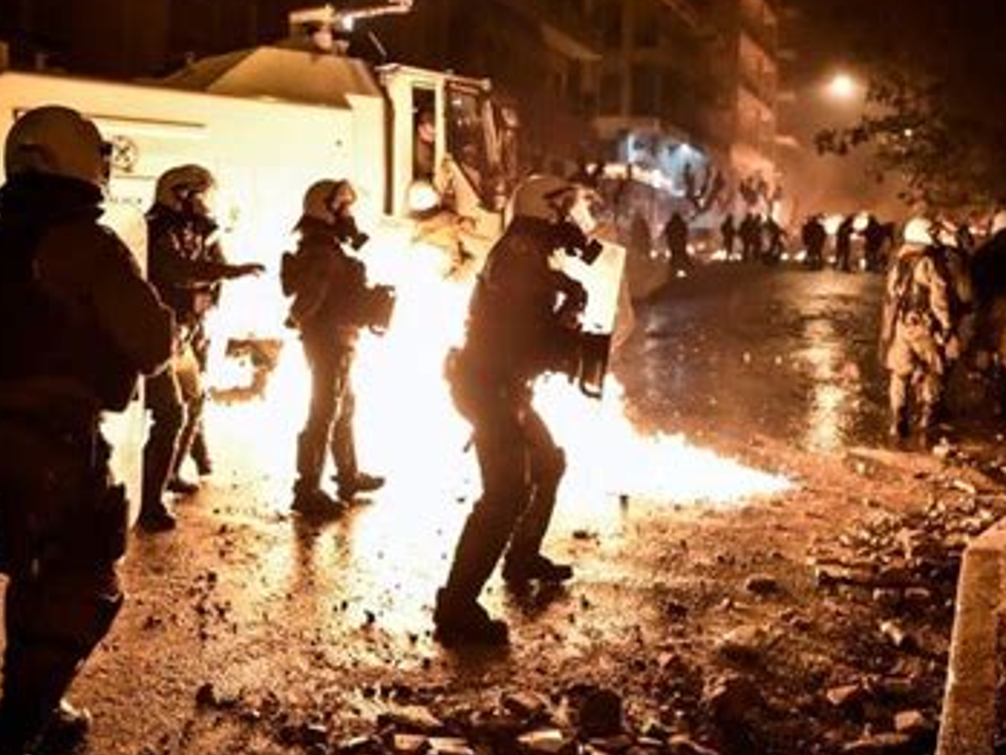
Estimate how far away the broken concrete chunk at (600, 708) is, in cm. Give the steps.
Opposite edges: (600, 688), (600, 737)
Actual span ≈ 17.7 cm
Apparent span = 737 - 688 = 49 px
Focal length ≈ 1250 px
Depth = focal length * actual span / apparent span = 1250 * 17.7 / 49 = 451.5 cm
